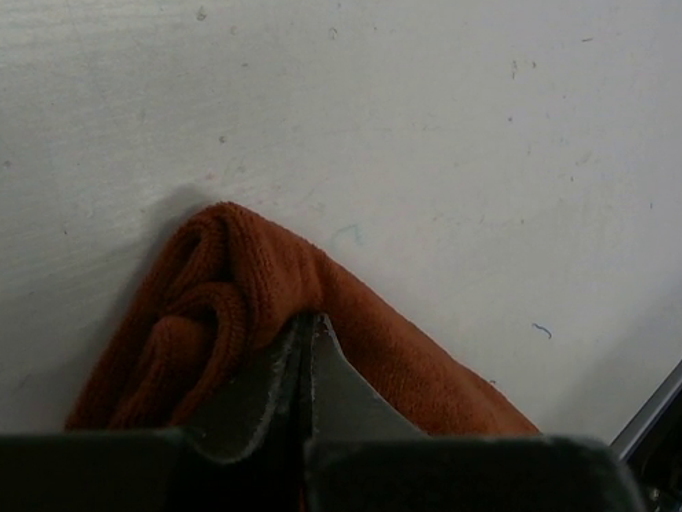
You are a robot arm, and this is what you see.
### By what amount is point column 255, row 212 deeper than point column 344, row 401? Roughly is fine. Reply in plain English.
About 6 centimetres.

